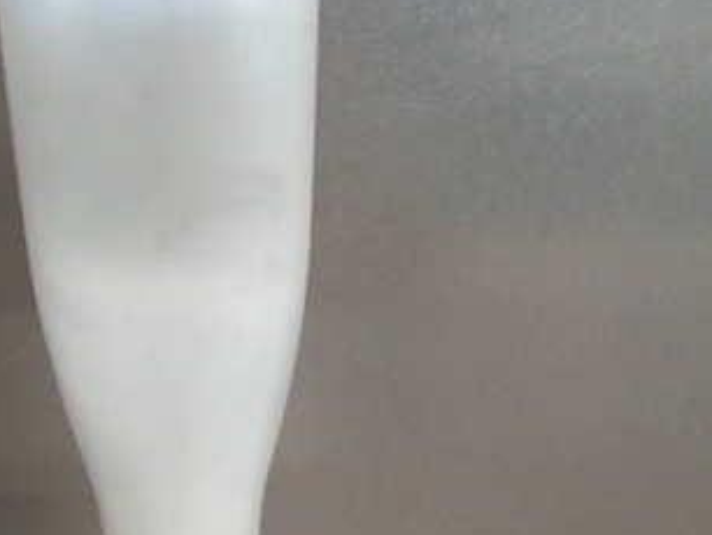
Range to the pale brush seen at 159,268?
Looks like 12.0 centimeters.
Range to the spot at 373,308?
Looks like 22.0 centimeters.
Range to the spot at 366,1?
Looks like 20.3 centimeters.
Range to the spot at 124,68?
Looks like 11.4 centimeters.
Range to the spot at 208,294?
Looks like 12.3 centimeters.
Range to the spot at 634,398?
Looks like 24.2 centimeters.
